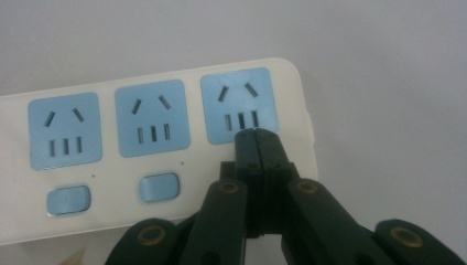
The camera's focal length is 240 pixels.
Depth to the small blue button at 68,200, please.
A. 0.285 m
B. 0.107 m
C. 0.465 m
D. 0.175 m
B. 0.107 m
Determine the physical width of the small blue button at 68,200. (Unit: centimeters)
1.1 cm
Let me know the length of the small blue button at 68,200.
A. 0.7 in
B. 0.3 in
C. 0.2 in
A. 0.7 in
